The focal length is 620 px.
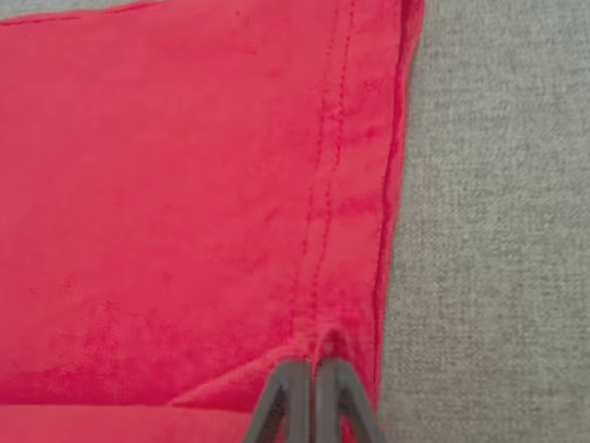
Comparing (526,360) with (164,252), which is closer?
(526,360)

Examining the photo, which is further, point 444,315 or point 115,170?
point 115,170

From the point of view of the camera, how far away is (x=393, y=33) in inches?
5.91

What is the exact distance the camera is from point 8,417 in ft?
0.371

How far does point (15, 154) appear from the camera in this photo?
0.165m

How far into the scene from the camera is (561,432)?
100 mm

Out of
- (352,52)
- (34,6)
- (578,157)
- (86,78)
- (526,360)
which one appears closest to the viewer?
(526,360)

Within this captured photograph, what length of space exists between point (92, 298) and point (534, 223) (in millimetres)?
94

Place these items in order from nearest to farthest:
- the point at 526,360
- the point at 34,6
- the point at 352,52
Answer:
the point at 526,360 → the point at 352,52 → the point at 34,6

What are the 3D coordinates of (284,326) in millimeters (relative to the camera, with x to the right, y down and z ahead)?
(-2, 21, 121)

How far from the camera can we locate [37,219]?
152 millimetres

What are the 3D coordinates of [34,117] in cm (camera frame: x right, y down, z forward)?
(-6.8, -2.7, 17.1)

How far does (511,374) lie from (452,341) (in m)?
0.012

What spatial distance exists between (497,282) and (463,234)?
13mm

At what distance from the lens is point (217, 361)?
120 mm

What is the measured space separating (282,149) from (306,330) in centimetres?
4.7

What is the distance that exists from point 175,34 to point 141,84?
18 mm

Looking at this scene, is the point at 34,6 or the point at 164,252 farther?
the point at 34,6

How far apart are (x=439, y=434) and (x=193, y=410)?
0.044 meters

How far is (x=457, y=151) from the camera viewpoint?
137 mm

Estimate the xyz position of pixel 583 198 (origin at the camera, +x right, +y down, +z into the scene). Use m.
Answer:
(0.058, -0.005, 0.123)

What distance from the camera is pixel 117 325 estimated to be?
5.15 inches

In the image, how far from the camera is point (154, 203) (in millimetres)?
146
